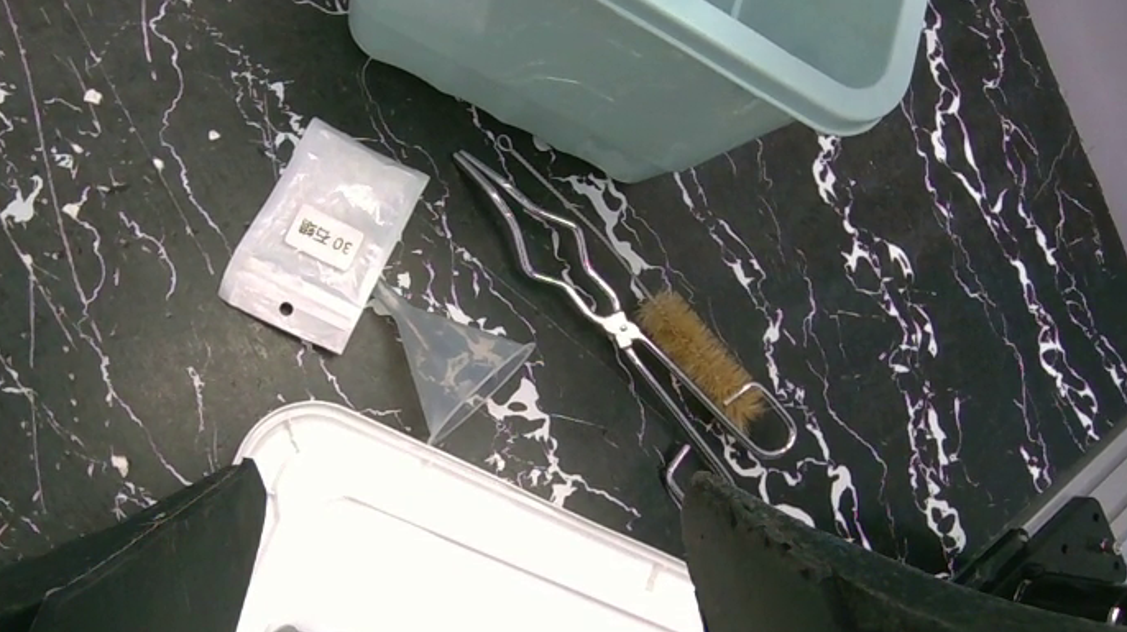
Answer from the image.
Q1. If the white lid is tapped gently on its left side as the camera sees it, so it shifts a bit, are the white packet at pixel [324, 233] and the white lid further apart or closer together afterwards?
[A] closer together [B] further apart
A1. B

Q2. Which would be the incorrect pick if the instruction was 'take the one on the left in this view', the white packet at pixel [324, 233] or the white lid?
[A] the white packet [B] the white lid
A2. B

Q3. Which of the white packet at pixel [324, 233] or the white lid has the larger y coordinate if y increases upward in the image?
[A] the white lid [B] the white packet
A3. B

